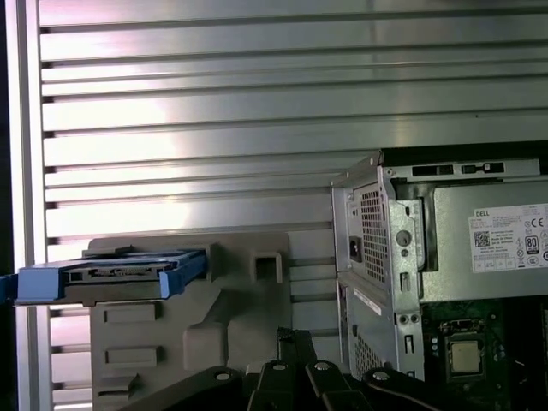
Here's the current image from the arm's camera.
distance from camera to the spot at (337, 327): 37.6cm.
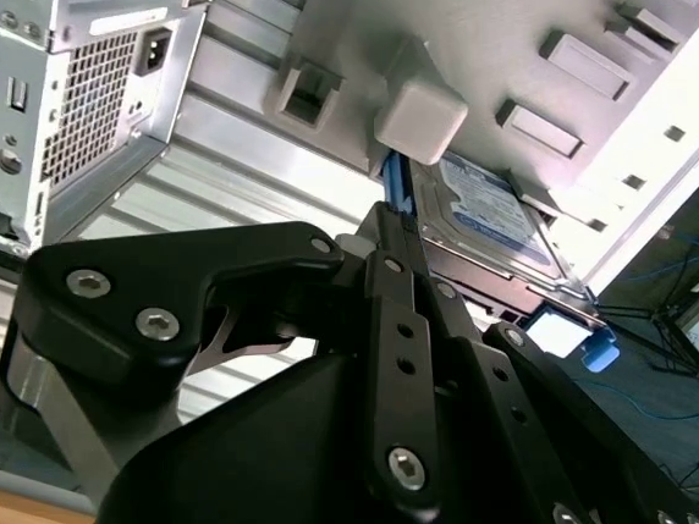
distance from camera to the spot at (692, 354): 111.0cm.
